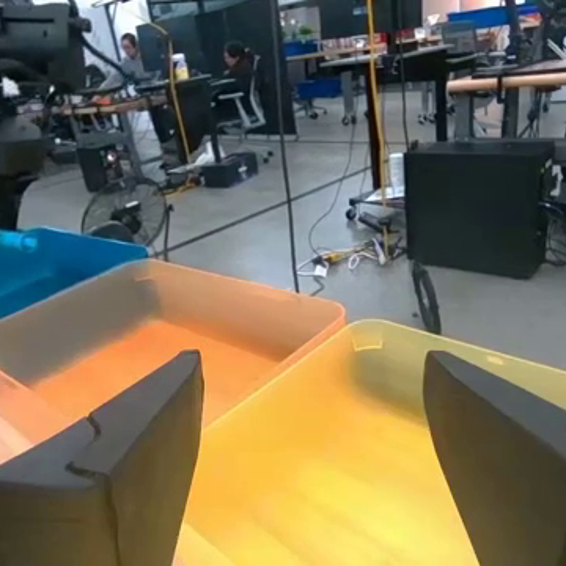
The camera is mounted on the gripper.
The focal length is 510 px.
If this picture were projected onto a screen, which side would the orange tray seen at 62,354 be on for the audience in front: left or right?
Left.
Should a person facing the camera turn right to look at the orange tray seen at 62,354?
Yes.
